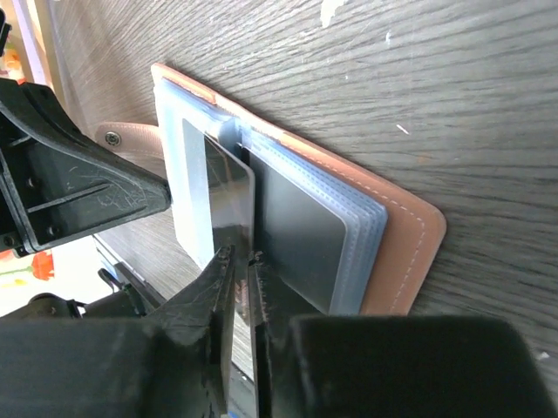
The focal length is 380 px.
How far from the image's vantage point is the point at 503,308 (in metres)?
0.088

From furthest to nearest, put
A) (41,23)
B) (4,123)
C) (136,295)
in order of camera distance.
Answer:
(136,295) → (41,23) → (4,123)

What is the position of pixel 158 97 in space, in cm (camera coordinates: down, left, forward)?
(-5.2, 5.6, 17.0)

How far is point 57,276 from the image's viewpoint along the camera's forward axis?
401 mm

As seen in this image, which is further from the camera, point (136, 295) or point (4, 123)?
point (136, 295)

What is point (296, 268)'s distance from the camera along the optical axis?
12.6cm

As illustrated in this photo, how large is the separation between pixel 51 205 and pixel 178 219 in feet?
0.241

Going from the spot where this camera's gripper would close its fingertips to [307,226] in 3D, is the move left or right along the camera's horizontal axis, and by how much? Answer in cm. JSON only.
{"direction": "right", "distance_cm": 2.4}

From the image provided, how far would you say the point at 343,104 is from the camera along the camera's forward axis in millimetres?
106

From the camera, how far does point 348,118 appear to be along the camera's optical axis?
0.106 metres

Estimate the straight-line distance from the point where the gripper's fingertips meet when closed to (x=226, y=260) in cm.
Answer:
2.2

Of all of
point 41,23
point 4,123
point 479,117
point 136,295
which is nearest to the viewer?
point 479,117

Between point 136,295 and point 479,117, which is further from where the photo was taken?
point 136,295

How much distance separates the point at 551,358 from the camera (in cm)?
8.3

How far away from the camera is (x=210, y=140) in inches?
5.50

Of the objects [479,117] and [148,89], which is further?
[148,89]

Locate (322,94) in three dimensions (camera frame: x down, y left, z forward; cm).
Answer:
(-3.3, -1.2, 11.1)

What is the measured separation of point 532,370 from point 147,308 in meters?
0.424

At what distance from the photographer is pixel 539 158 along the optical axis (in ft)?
0.240

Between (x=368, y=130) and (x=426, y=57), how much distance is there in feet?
0.077

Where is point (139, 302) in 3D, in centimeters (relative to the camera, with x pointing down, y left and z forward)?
(10.9, 16.2, 42.3)

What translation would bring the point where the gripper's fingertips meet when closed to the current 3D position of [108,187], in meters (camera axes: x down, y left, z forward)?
(-0.032, 0.078, 0.051)

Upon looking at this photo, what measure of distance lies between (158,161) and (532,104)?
0.712 ft

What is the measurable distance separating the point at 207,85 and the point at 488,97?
0.377 feet

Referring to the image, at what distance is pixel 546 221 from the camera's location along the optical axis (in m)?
0.076

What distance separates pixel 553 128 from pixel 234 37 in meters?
0.103

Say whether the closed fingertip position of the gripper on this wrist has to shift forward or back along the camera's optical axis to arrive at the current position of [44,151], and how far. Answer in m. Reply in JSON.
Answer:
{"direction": "forward", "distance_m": 0.051}
